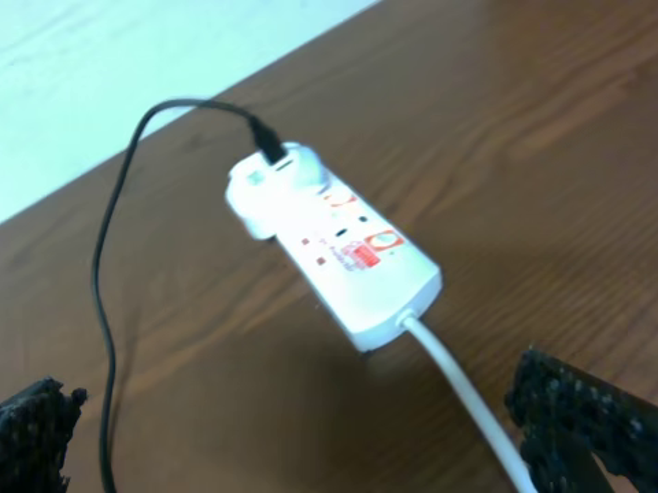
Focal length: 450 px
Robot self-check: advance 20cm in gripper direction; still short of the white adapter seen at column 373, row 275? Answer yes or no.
No
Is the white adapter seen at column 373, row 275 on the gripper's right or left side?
Right
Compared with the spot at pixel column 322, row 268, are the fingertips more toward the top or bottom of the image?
Bottom
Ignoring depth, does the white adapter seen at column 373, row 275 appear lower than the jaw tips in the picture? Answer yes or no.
No
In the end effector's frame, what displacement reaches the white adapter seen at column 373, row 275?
5.8cm to the right, 5.3cm down, 15.7cm forward
